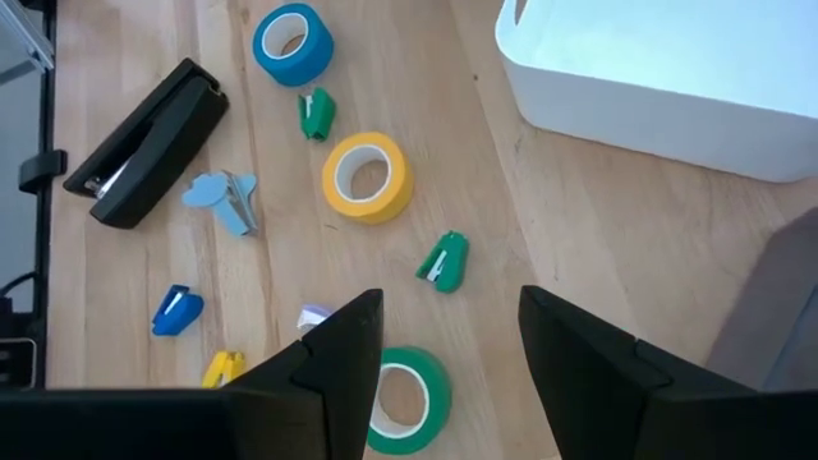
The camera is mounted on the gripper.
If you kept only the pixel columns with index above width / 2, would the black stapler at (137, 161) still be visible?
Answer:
No.
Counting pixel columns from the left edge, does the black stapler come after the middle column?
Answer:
No.
